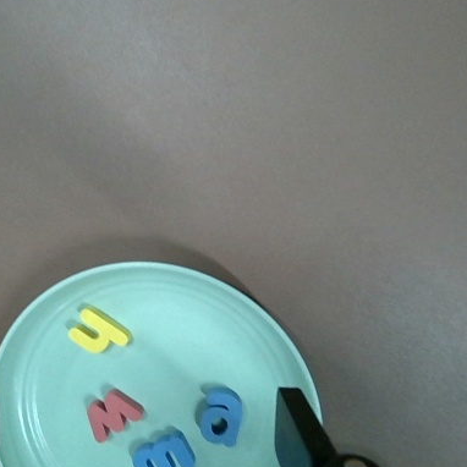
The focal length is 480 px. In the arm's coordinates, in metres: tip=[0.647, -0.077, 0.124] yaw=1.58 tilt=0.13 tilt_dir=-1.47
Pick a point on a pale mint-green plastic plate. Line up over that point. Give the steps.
Pale mint-green plastic plate: pixel (203, 336)
Where the gripper would land: (178, 312)
Offset right in the picture ≈ 0.015 m
Offset up in the picture ≈ -0.015 m
Picture right, in the arm's axes = (cos(yaw), sin(yaw)) = (cos(1.58), sin(1.58)) = (-0.009, 1.000)
Picture up, in the arm's axes = (-sin(yaw), cos(yaw)) = (-1.000, -0.009)
Move = offset right × picture right + offset up × picture up = 0.015 × (-0.009, 1.000) + (-0.015) × (-1.000, -0.009) = (0.015, 0.015) m
Target = tip + move = (0.647, -0.077) + (0.015, 0.015) = (0.662, -0.062) m
Length of the move = √(0.015² + 0.015²) = 0.021 m
Already lined up (within 0.02 m)? 0.021 ≥ 0.02, so no
